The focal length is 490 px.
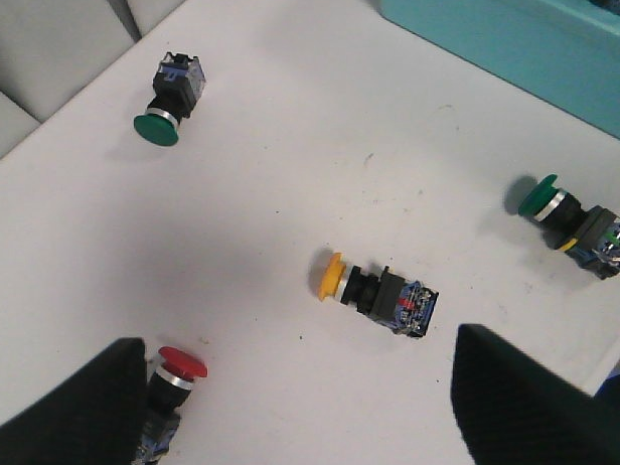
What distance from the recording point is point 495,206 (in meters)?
0.38

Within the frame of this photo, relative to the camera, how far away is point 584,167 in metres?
0.38

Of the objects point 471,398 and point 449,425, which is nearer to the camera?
point 471,398

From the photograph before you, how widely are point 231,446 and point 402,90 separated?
30.7cm

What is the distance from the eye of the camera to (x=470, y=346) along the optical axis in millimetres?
100

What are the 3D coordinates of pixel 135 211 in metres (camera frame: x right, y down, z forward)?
(-0.140, -0.017, 0.399)

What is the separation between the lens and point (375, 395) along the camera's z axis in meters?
0.34

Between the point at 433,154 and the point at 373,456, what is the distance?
227 mm

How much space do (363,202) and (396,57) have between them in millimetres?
141

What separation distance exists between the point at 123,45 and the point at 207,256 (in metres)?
0.21

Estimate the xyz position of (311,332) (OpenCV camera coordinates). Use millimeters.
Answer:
(1, 72, 361)

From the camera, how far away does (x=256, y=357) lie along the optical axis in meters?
0.36

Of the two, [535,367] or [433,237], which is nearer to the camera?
[535,367]

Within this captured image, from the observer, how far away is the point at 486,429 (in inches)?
3.64

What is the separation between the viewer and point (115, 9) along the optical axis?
1.358ft

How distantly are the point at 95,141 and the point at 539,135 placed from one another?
0.37 meters

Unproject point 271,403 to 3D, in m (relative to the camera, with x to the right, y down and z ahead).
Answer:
(-0.027, 0.118, 0.348)

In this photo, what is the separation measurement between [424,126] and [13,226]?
342 mm

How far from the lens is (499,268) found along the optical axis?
1.193ft

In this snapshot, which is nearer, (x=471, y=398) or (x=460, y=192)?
(x=471, y=398)

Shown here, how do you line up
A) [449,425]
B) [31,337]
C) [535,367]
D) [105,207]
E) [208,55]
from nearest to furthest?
1. [535,367]
2. [449,425]
3. [31,337]
4. [105,207]
5. [208,55]

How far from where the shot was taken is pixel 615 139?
1.262ft

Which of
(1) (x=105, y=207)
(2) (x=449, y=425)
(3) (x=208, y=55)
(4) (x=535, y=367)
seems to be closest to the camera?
(4) (x=535, y=367)
